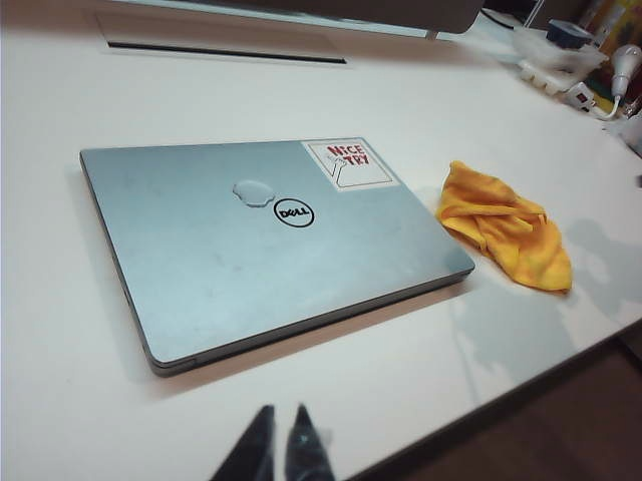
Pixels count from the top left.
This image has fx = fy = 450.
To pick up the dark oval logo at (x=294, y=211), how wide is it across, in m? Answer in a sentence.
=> Width-wise, the dark oval logo at (x=294, y=211) comes in at 0.040 meters.
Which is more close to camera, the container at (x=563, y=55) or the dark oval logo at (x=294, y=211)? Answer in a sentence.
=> Out of the container at (x=563, y=55) and the dark oval logo at (x=294, y=211), closest to the camera is the dark oval logo.
